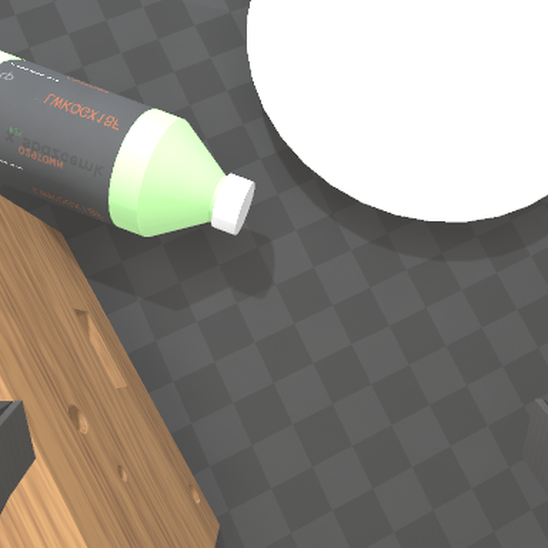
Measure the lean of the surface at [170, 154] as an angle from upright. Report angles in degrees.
55 deg

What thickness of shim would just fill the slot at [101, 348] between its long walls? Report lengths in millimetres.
19 mm

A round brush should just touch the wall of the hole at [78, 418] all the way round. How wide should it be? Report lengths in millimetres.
11 mm

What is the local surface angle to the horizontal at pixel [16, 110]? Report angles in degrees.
6 deg

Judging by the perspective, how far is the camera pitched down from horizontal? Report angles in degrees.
80 deg

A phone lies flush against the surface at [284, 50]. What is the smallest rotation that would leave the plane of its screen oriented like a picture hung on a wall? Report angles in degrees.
65 deg

